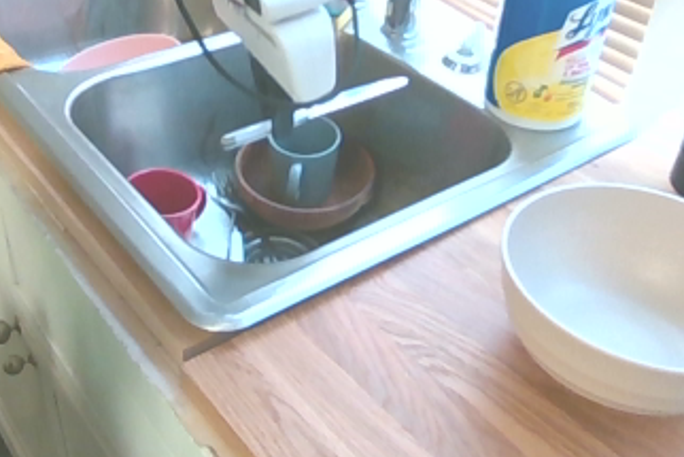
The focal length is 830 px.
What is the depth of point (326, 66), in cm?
69.9
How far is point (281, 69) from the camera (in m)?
0.72
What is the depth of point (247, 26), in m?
0.77
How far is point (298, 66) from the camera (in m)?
0.69
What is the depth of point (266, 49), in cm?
74.1
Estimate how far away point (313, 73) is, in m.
0.70
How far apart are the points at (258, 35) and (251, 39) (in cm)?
2.3
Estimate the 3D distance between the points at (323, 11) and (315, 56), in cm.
3.7
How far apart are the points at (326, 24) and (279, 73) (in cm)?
6.7
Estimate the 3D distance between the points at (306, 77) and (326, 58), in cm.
2.2
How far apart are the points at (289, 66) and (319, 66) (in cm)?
2.7
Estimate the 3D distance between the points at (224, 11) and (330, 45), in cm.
17.1
